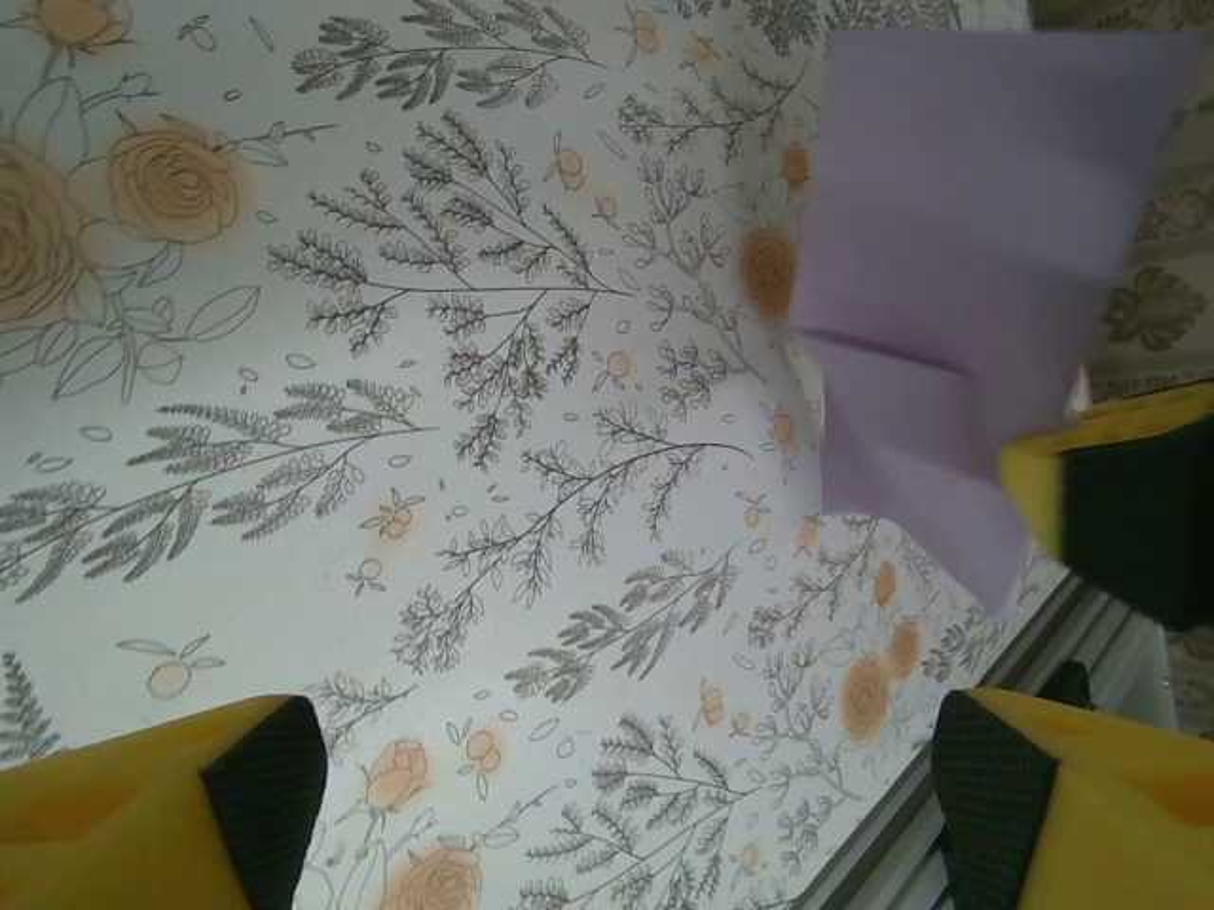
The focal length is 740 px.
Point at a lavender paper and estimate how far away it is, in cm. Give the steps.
Pixel: (968, 245)
Edge pixels: (804, 222), (1098, 324)
Apparent size = √((1098 - 804)² + (324 - 222)²) = 311 px
Actual size ≈ 9.8 cm
Depth = focal length × actual size / apparent size = 740 × 9.8 / 311 = 23.3 cm
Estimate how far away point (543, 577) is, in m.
0.236
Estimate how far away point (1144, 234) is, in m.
0.574
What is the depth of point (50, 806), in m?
0.069
